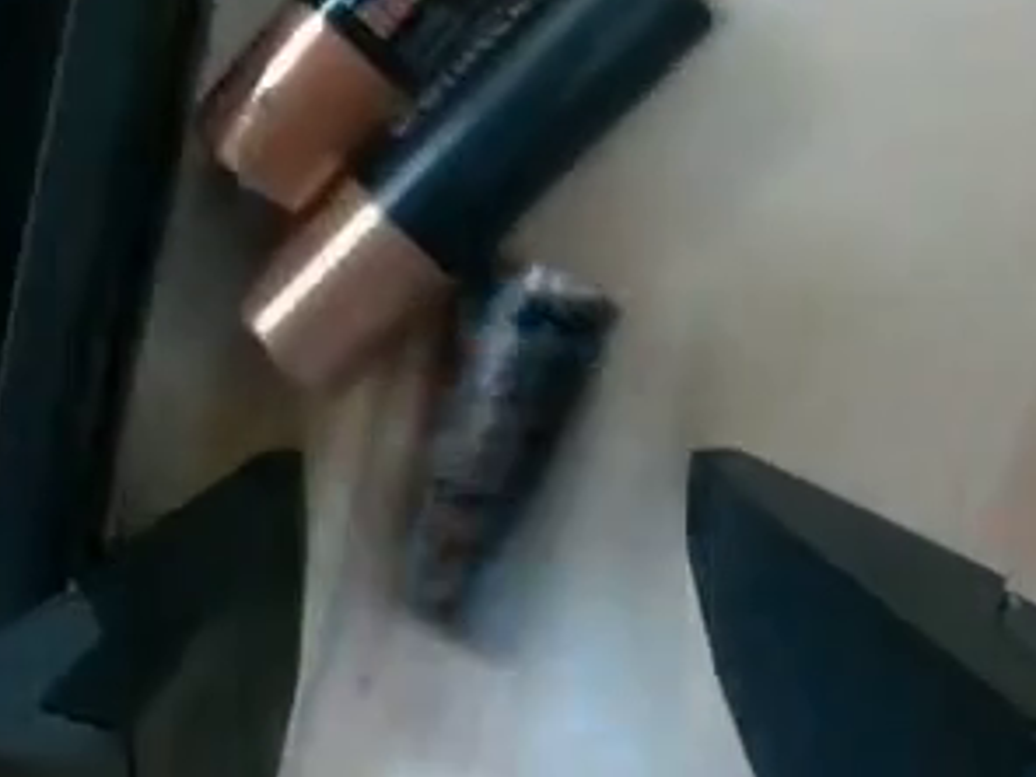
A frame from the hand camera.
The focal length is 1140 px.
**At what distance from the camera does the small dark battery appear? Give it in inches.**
4.1 inches

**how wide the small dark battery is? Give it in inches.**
0.5 inches

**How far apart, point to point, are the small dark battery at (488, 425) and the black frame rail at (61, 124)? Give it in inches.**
1.8 inches

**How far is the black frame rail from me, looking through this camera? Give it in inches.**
3.8 inches

